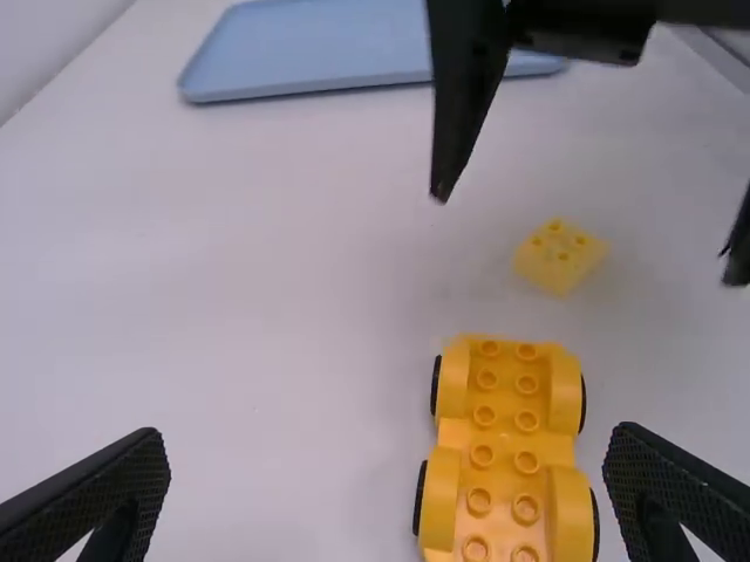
width of the small yellow brick? Answer in a sentence.
=> The real-world width of the small yellow brick is close to 1.5 inches.
Camera-to-small yellow brick range? Answer in a sentence.
=> The range from the camera to the small yellow brick is 9.4 inches.
